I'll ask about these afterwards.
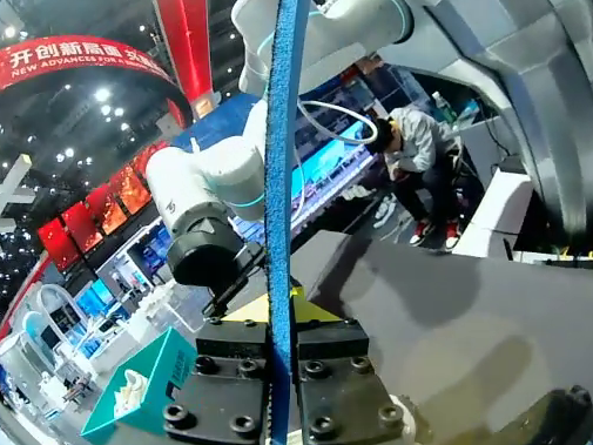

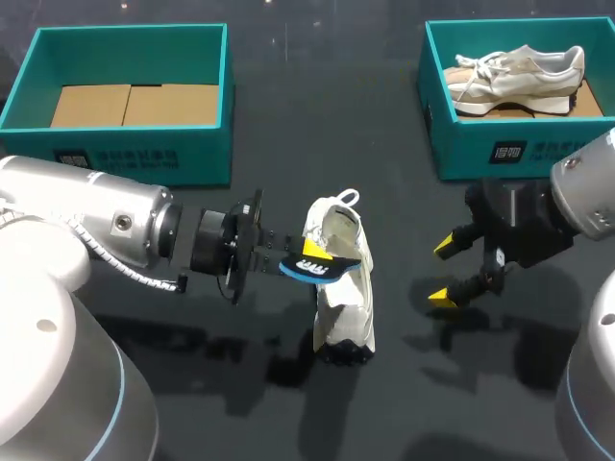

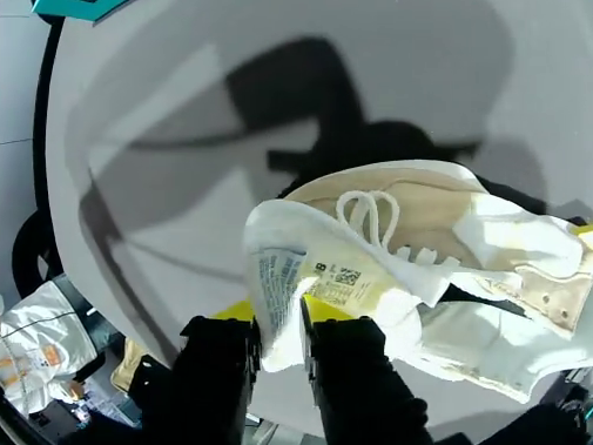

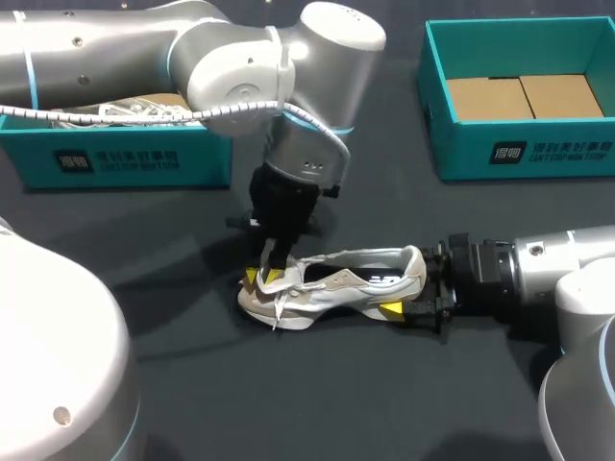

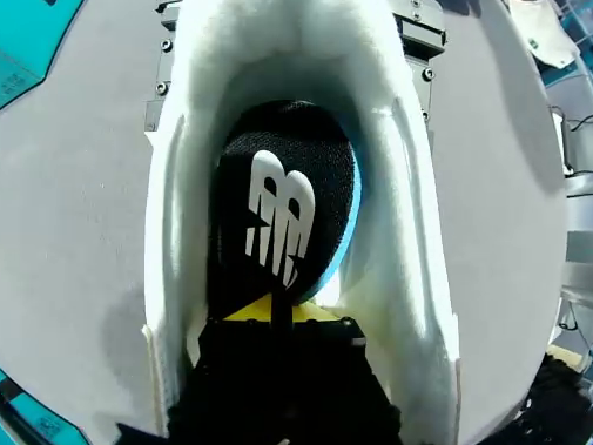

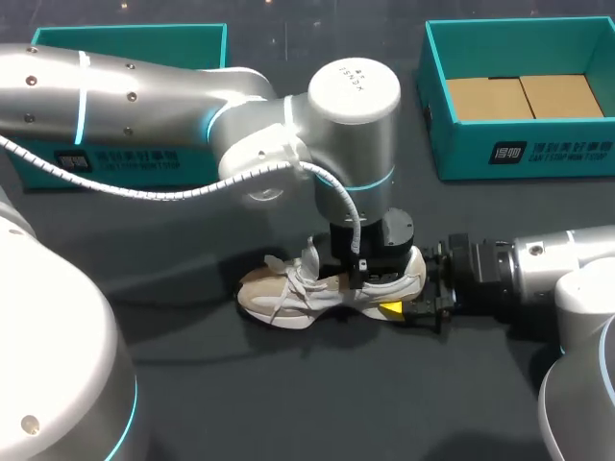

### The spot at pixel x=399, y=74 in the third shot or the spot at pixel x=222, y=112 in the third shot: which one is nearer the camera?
The spot at pixel x=399, y=74 in the third shot

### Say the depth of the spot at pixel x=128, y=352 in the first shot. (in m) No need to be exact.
Approximately 3.4 metres

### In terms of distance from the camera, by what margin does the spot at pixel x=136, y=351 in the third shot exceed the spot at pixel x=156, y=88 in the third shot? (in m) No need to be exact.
Approximately 1.1 metres

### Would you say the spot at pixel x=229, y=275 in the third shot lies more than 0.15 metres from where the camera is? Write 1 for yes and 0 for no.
1

